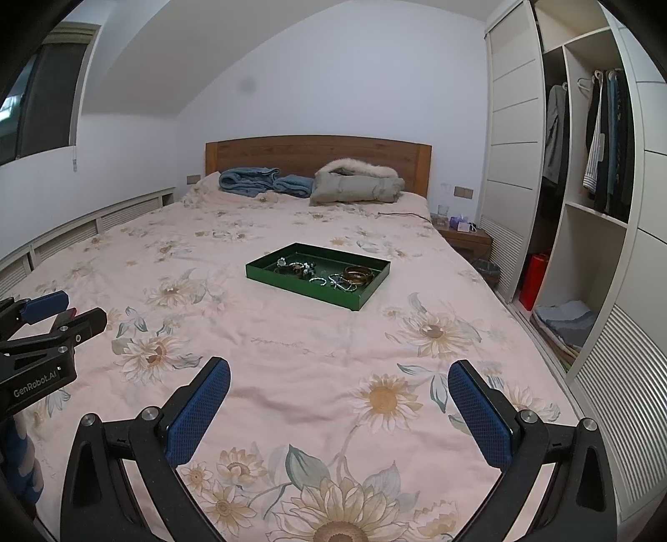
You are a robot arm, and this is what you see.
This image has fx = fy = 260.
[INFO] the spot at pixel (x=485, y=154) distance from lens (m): 1.64
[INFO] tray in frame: yes
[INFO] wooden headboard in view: yes
